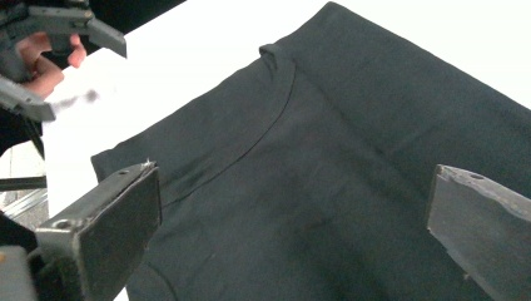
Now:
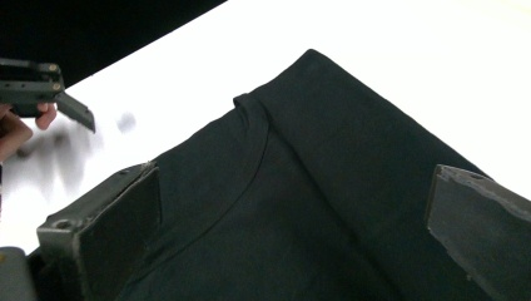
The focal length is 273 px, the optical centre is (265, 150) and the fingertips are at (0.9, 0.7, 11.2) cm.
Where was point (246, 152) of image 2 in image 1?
[274, 91]
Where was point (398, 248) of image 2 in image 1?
[420, 157]
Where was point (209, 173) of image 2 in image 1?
[240, 111]
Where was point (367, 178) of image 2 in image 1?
[389, 104]
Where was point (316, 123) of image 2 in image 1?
[339, 63]
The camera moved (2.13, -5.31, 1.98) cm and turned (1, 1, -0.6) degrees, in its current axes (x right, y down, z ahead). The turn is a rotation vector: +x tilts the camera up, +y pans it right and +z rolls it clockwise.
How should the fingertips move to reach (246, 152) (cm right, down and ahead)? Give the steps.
In image 1: (274, 91)
Lens distortion: small
Corrected for the turn = (274, 91) rotated by (-1, -1, 0.6) degrees = (270, 96)
Shift in y = 96 - 152 = -56 px
Pixels from centre = 96 - 150 = -54 px
Depth = (focal length × move down - pixels from centre × move ahead) / shift = (273 × (-5.31) - (-54) × 1.98) / (-56) = (-1449.63 - (-106.92)) / (-56) = -1342.71 / (-56) = 24.0 cm
Right of the camera = (x - centre x) × depth / focal length = (246 - 265) × 24.0 / 273 = -1.7 cm
Down from the camera = (y - centre y) × depth / focal length = (152 - 150) × 24.0 / 273 = 0.2 cm
Offset = (right, down, depth) - fingertips = (-1.7, 0.2, 24.0) - (0.9, 0.7, 11.2) = (-2.6, -0.5, 12.8) cm
Between the fingers? no
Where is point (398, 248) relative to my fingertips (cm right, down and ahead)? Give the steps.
In image 1: (420, 157)
Lens distortion: small
Corrected for the turn = (420, 157) rotated by (-1, -1, 0.6) degrees = (414, 163)
Shift in y = 163 - 248 = -85 px
Pixels from centre = 163 - 150 = 13 px
Depth = (focal length × move down - pixels from centre × move ahead) / shift = (273 × (-5.31) - 13 × 1.98) / (-85) = (-1449.63 - 25.74) / (-85) = -1475.37 / (-85) = 17.4 cm
Right of the camera = (x - centre x) × depth / focal length = (398 - 265) × 17.4 / 273 = 8.5 cm
Down from the camera = (y - centre y) × depth / focal length = (248 - 150) × 17.4 / 273 = 6.2 cm
Offset = (right, down, depth) - fingertips = (8.5, 6.2, 17.4) - (0.9, 0.7, 11.2) = (7.6, 5.5, 6.2) cm
Between the fingers? no
